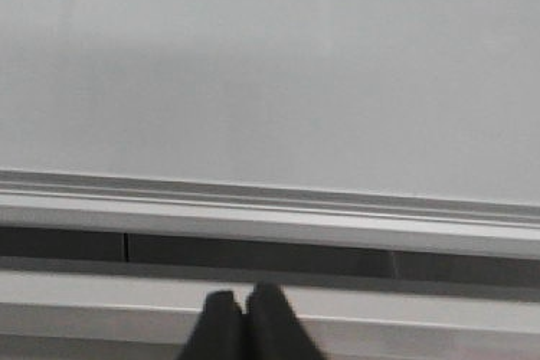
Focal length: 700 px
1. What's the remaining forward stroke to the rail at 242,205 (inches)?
Roughly 4.2 inches.
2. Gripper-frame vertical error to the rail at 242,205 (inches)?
Down by 1.0 inches.
